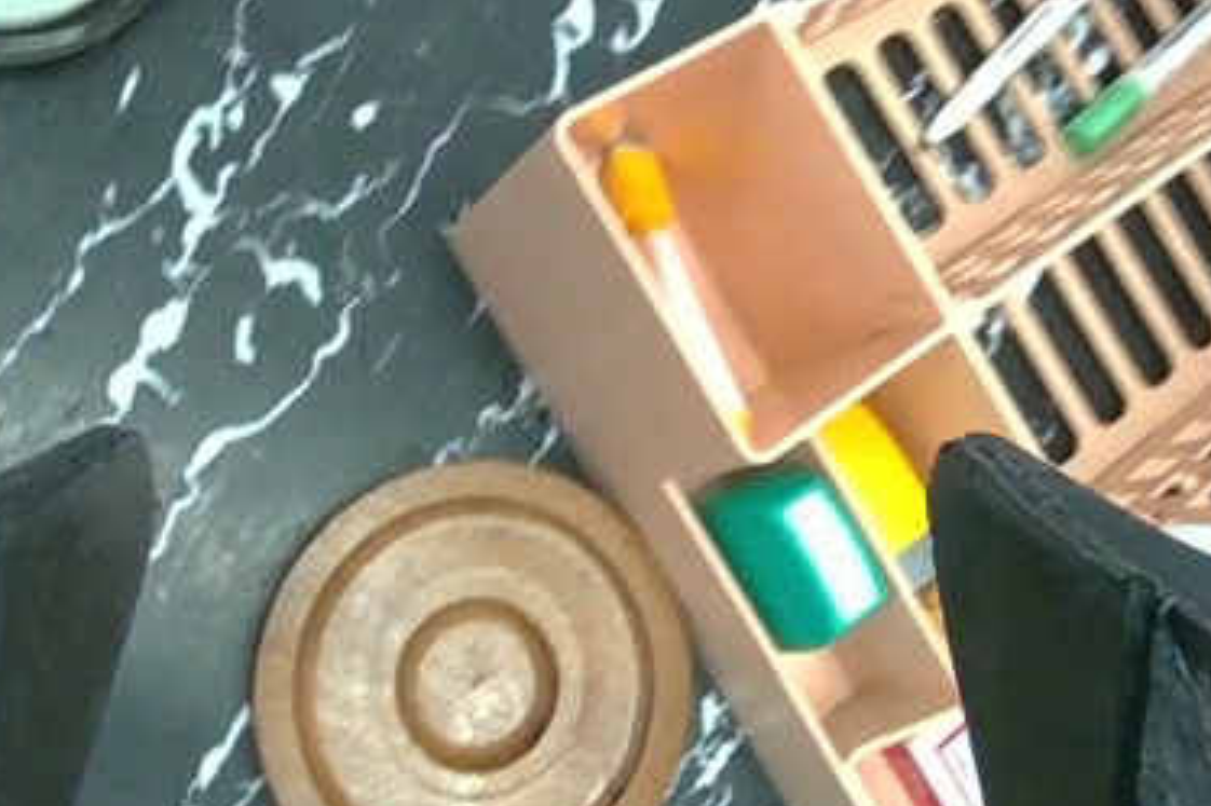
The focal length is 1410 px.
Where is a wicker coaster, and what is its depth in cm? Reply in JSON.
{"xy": [474, 645], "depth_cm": 34.5}
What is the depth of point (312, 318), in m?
0.355
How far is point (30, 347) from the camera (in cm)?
32.9
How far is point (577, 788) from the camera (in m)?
0.343
